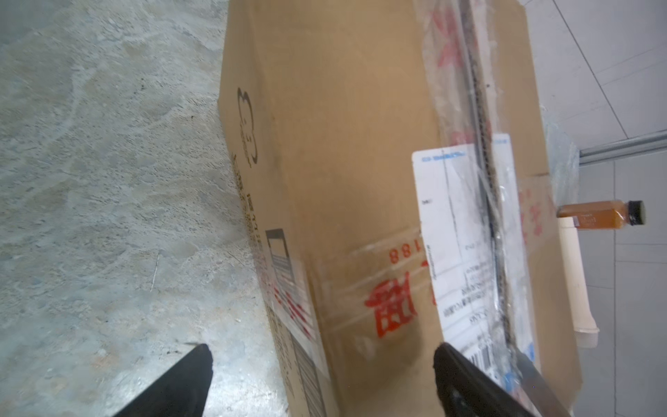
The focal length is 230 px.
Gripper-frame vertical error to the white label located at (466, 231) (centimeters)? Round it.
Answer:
up 3
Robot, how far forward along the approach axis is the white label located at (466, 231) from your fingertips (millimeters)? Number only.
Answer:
37
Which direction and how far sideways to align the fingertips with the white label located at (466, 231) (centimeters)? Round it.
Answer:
right 7
